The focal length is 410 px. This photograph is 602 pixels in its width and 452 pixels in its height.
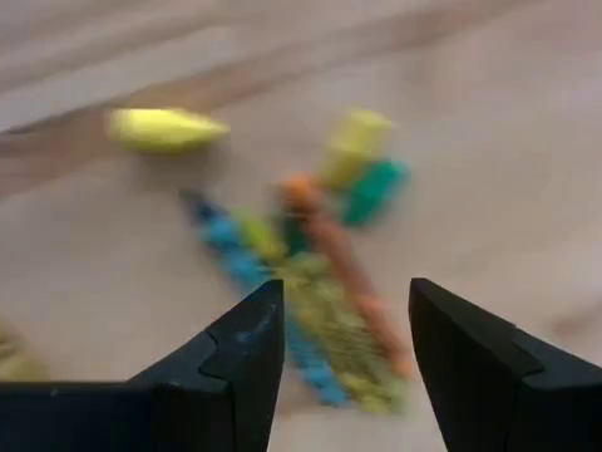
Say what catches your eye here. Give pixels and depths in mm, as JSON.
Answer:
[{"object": "green stub", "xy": [373, 190], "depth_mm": 130}, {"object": "yellow stub", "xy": [164, 128], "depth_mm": 109}]

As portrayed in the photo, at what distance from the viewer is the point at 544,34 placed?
0.429 ft

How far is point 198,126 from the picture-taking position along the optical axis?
11.2cm

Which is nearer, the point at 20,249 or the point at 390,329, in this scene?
the point at 20,249

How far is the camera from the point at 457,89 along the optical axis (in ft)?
0.42

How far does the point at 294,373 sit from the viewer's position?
5.79 inches

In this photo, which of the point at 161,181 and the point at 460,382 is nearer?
the point at 460,382

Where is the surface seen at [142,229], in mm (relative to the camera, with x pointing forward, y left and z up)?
(120, 46, -1)

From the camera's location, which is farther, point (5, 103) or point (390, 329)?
point (390, 329)

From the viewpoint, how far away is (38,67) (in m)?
0.10

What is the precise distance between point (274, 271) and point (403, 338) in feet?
0.20

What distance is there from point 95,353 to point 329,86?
10.9cm

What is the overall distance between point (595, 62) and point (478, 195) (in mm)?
61

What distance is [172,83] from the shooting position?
11.0 centimetres

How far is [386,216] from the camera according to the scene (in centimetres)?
13.7

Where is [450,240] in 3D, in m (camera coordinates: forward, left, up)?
(0.146, -0.055, -0.005)

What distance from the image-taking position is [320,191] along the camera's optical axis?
0.13m
